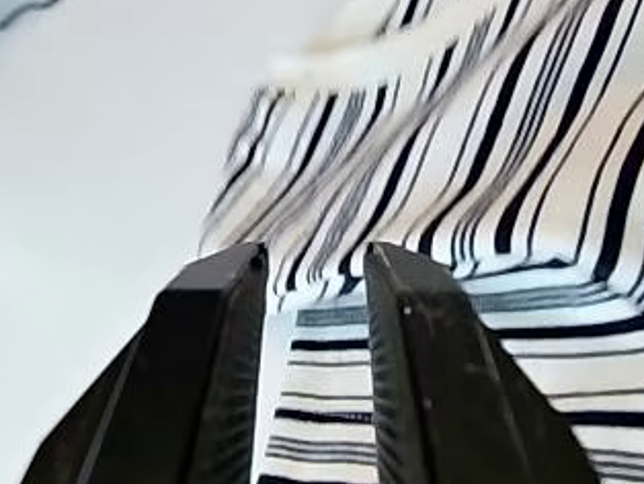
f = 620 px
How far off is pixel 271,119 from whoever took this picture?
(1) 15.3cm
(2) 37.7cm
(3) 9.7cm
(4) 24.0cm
4
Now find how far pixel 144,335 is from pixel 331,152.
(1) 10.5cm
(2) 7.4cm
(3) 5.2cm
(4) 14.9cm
4
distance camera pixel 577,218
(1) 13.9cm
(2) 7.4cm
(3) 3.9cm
1
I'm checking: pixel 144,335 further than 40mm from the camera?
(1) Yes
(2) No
1
